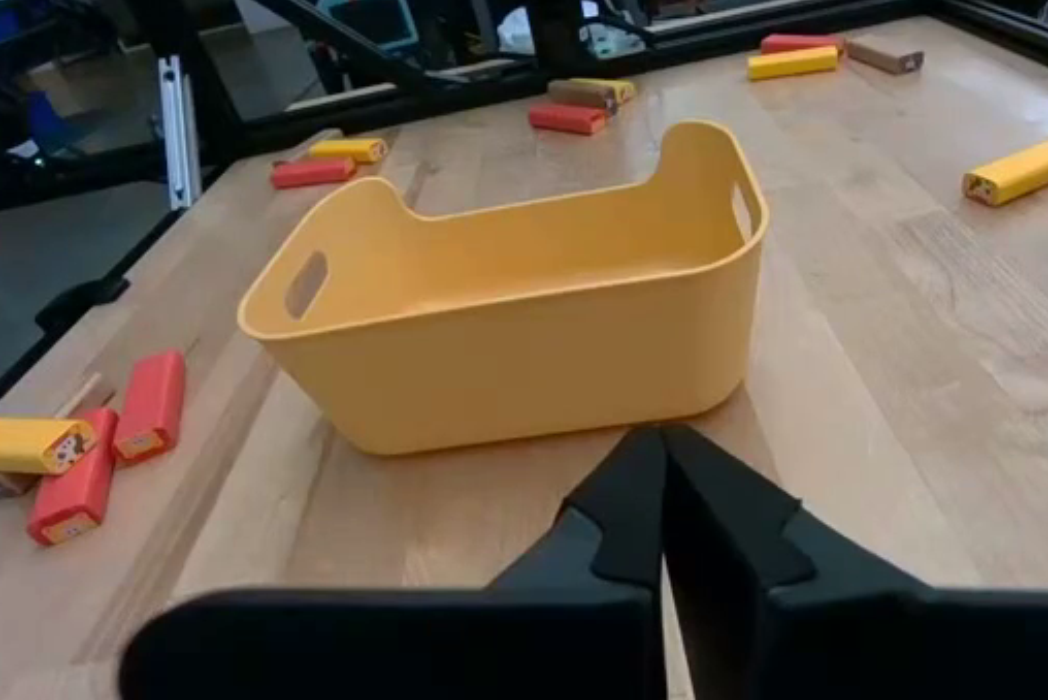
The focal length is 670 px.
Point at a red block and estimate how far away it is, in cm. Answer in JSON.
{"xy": [67, 517], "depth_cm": 28.1}
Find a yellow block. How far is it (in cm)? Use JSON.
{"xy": [1024, 172], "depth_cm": 35.1}
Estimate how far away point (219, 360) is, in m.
0.38
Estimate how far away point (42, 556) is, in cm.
27.6
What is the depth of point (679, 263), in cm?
35.1
